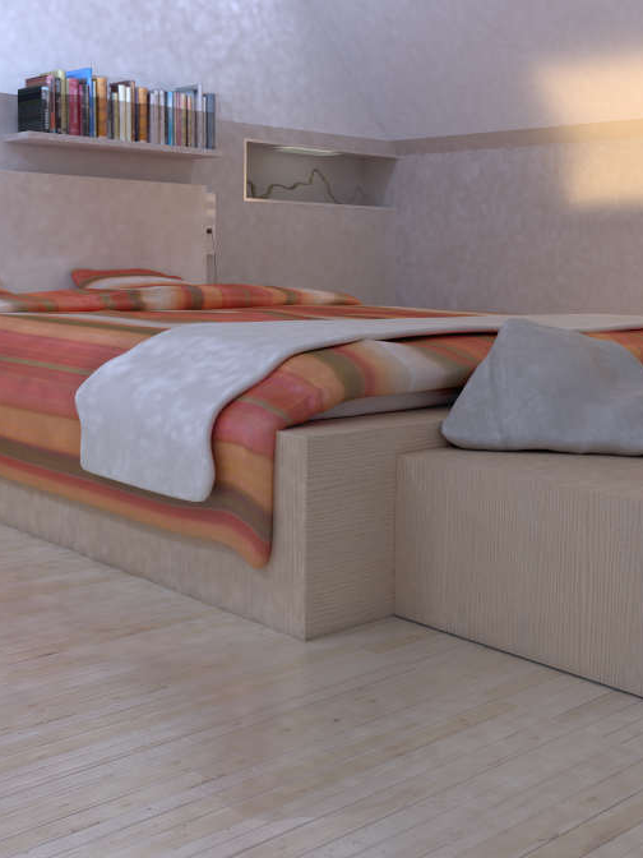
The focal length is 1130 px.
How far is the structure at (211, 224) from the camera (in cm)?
532.0
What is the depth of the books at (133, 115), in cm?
487.1
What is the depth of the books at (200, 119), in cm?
508.8
